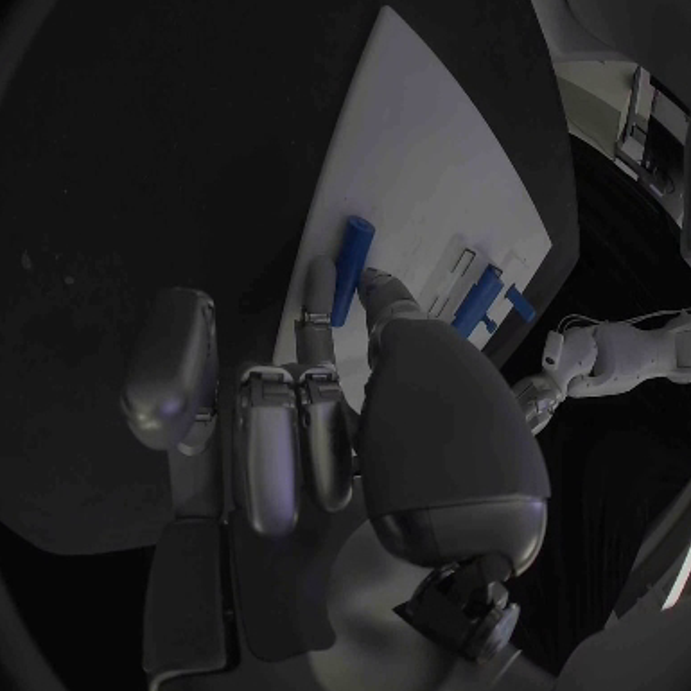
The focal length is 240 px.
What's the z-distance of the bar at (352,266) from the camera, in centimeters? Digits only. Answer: 11.9
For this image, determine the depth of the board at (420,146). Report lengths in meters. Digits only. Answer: 0.104
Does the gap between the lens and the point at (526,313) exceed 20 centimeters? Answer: yes
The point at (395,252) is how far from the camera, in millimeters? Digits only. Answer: 144
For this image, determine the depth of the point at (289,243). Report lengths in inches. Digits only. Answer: 4.4
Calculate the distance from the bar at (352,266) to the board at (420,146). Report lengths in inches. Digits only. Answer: 2.5
